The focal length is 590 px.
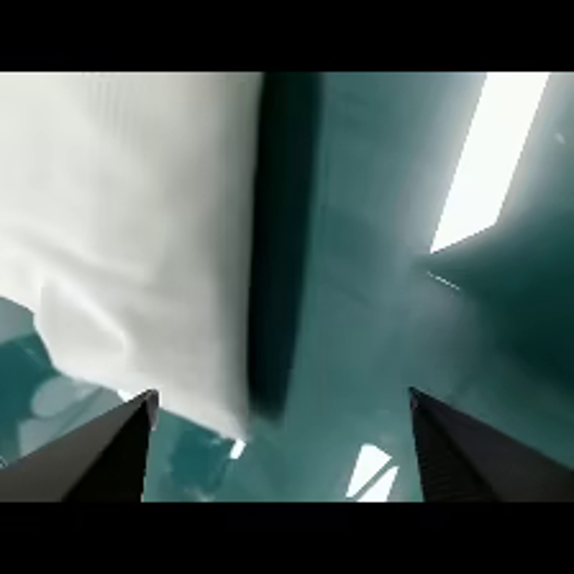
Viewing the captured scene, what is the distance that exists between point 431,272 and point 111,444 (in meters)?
0.094

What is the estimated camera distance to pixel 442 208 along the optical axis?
150mm

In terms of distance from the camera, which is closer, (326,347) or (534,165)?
(534,165)

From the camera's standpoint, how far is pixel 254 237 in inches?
7.65

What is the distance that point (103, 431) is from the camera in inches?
5.32

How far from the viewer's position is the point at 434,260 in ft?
0.514

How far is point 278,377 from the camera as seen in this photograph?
214mm

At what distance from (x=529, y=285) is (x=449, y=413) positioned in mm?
38

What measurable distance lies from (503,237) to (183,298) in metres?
0.102

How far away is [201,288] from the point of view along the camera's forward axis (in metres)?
0.193

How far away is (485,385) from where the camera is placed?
0.160m

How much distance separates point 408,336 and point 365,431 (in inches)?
1.66

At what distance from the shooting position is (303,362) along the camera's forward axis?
0.203 meters

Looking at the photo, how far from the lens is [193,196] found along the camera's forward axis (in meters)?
0.175

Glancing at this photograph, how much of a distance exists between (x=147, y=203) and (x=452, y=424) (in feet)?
0.364

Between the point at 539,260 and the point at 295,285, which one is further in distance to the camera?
the point at 295,285

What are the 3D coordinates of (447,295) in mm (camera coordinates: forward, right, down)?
(158, 53, -6)

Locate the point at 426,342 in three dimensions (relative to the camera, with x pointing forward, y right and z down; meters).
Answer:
(0.168, 0.051, 0.007)

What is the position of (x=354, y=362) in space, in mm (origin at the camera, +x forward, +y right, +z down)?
(188, 34, 14)

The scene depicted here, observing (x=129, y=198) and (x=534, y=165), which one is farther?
(x=129, y=198)
